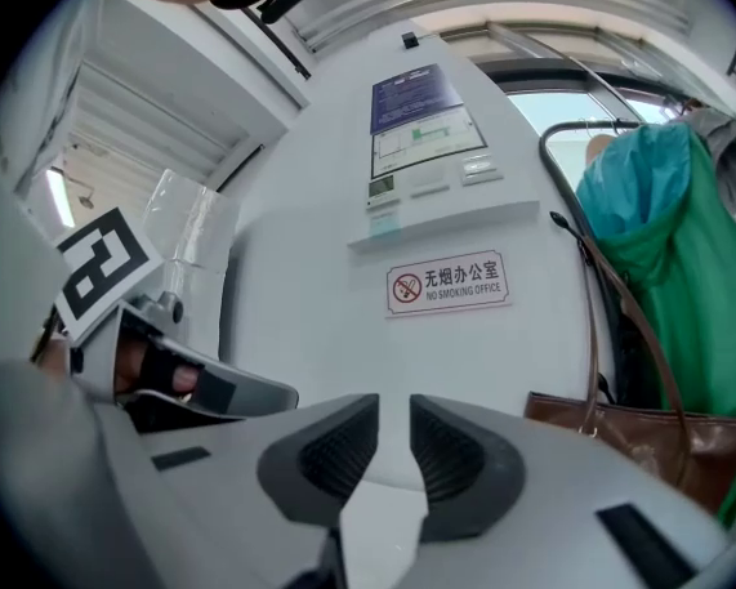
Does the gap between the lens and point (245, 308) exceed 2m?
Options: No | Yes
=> No
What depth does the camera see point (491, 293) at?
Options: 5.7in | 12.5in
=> 12.5in
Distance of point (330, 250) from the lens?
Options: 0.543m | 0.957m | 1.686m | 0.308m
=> 0.543m
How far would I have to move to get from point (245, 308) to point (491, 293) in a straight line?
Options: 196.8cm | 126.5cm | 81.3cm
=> 81.3cm
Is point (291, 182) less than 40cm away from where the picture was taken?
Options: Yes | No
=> No
